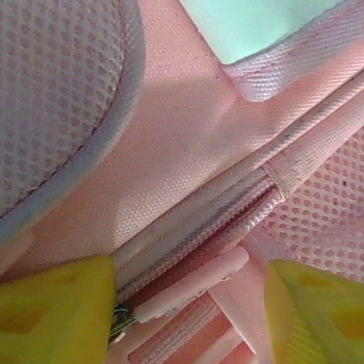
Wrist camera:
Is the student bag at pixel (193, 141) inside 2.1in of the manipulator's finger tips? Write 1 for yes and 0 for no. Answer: 1
